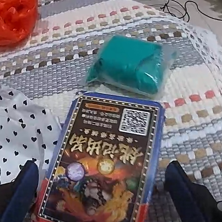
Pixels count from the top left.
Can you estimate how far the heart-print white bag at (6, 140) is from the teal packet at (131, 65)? 9.8 cm
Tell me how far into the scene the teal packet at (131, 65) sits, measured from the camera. 13.4 cm
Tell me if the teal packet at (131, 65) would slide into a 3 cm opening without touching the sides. nope
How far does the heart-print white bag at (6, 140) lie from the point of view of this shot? 13.1 cm
